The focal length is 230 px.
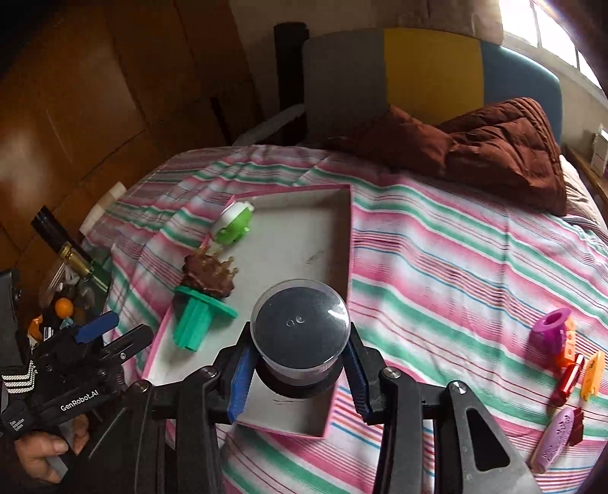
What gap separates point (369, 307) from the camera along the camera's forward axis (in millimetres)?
211

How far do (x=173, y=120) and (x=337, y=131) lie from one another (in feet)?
2.49

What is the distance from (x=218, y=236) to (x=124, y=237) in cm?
34.0

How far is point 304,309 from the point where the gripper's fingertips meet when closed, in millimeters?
42

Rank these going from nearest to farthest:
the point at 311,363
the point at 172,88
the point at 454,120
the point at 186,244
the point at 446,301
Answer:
the point at 311,363 → the point at 446,301 → the point at 186,244 → the point at 454,120 → the point at 172,88

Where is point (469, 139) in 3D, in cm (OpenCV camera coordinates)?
(34.9, -25.8, 33.0)

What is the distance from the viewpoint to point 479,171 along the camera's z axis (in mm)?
272

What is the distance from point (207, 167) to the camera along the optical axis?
51.3 centimetres

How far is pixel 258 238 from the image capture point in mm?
310

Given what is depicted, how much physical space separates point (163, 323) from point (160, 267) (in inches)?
5.94

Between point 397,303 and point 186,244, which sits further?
point 186,244

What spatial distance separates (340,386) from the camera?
0.572ft

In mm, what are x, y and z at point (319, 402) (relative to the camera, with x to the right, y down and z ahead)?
(17, 112, 168)

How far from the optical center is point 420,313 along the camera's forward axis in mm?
202

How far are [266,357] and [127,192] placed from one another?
3.035 feet

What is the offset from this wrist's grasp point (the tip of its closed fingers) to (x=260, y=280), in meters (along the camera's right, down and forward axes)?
(-0.045, -0.019, 0.134)

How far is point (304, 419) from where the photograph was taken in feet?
0.53

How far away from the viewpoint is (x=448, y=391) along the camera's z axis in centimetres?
6.1

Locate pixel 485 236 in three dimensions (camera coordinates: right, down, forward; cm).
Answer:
(25.3, -4.0, 24.1)

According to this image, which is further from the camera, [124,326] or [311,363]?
[124,326]

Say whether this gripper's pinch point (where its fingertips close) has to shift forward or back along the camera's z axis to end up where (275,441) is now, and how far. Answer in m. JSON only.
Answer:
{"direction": "forward", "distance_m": 0.023}

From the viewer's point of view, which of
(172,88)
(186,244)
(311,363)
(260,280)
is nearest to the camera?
(311,363)

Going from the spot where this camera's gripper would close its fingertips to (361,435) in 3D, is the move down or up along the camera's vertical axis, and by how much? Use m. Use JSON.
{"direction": "down", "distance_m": 0.098}

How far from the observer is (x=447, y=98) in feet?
1.74

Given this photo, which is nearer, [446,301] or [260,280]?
[446,301]

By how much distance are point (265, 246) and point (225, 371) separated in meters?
0.23

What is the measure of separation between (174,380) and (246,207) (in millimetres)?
234
